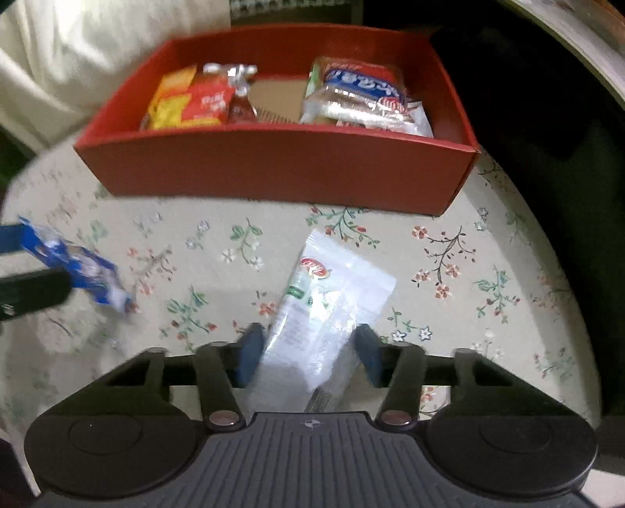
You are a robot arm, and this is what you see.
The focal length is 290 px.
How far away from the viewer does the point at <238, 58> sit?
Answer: ~25.1 centimeters
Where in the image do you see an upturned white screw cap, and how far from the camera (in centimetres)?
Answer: I don't see an upturned white screw cap.
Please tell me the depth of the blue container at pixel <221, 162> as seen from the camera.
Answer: I can't tell, because I don't see any blue container.
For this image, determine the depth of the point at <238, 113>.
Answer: ~23.1 centimeters
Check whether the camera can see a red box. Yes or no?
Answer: yes
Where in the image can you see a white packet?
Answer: <324, 305>
